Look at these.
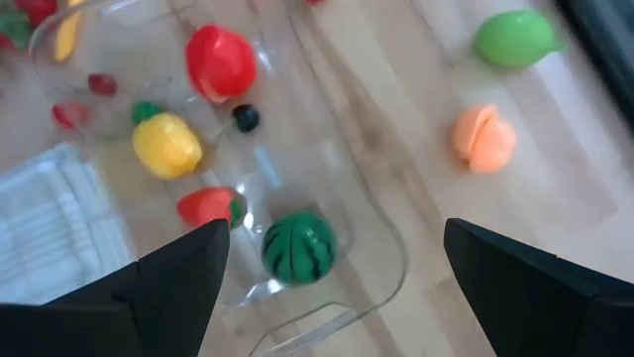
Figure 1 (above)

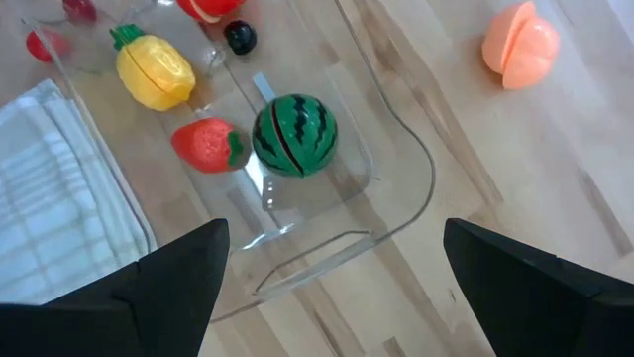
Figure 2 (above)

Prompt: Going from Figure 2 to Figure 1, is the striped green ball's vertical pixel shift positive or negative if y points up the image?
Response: Negative.

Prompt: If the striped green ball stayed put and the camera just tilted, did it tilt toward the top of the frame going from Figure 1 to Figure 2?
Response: No.

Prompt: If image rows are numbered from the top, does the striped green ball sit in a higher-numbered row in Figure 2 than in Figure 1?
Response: No.

